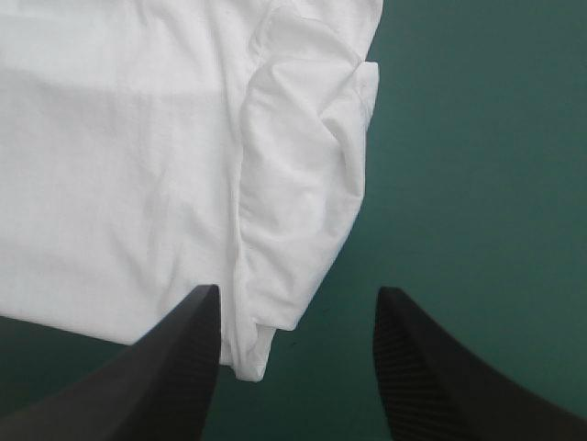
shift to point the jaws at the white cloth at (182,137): Left: 76 mm; up: 4 mm.
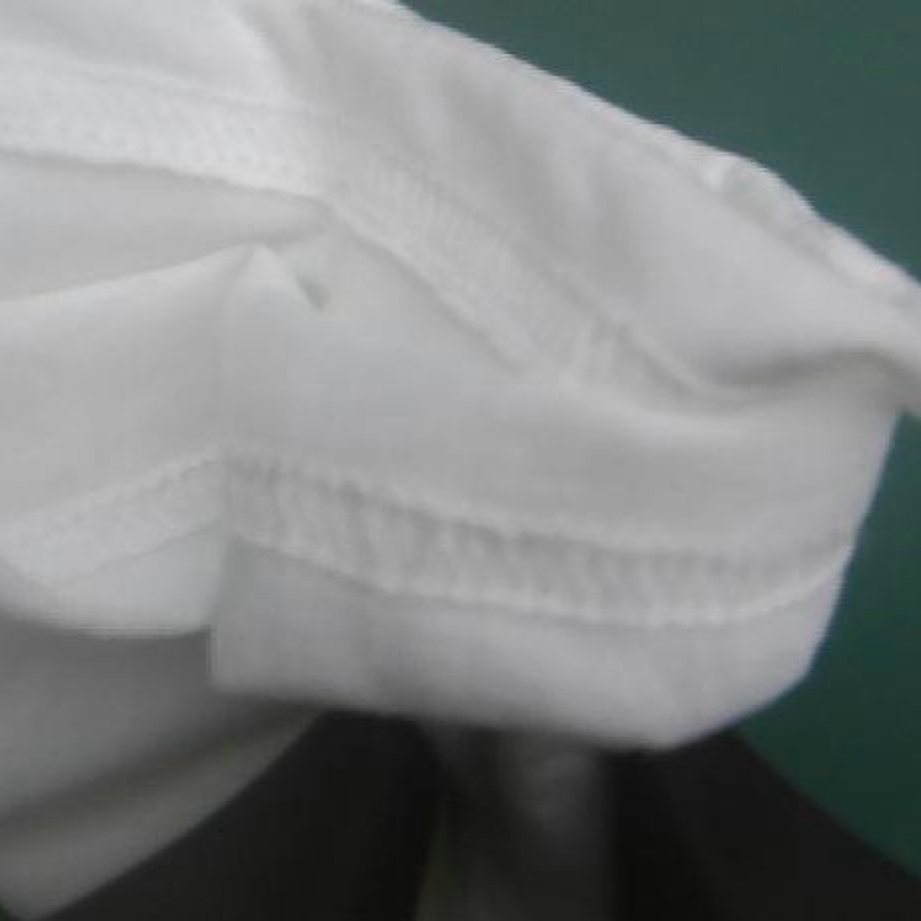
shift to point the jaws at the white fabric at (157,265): Left: 49 mm; up: 47 mm.
